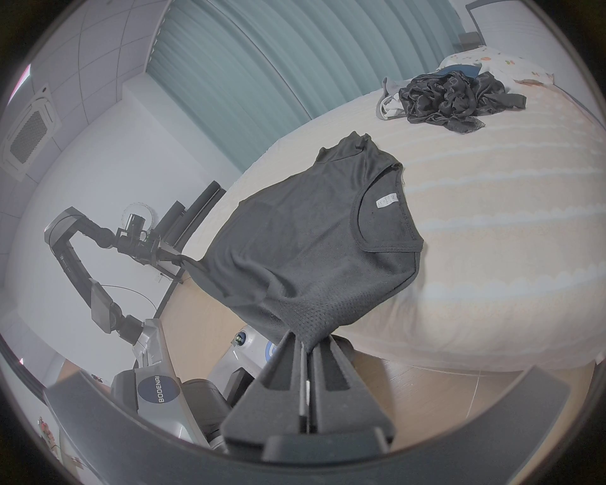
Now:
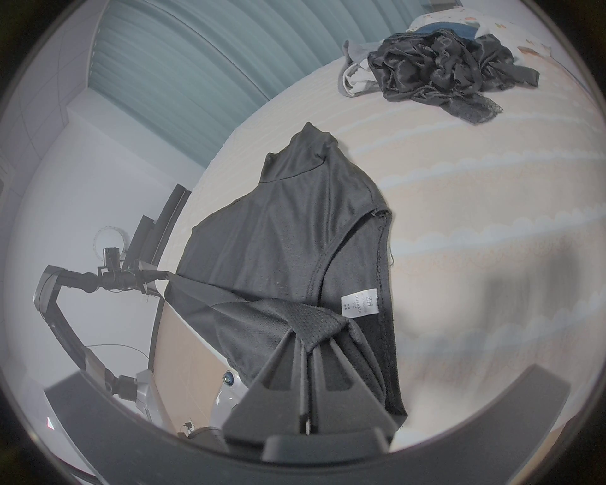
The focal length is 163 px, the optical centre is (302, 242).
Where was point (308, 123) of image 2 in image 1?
[353, 132]
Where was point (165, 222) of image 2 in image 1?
[195, 212]
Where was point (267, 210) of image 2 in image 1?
[320, 177]
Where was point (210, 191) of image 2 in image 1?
[256, 180]
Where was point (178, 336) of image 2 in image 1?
[184, 317]
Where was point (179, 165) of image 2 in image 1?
[219, 164]
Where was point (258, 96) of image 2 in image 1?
[302, 114]
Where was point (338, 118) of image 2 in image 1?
[373, 130]
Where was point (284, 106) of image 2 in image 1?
[328, 123]
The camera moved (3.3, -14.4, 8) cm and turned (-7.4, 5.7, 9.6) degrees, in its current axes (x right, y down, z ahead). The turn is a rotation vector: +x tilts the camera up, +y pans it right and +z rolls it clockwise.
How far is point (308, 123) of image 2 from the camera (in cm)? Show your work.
Match in image 1: (353, 132)
Lens distortion: too large to triangulate
Estimated depth: about 30.2 cm
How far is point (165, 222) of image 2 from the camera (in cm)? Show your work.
Match in image 1: (195, 212)
Lens distortion: too large to triangulate
Estimated depth: about 184.1 cm
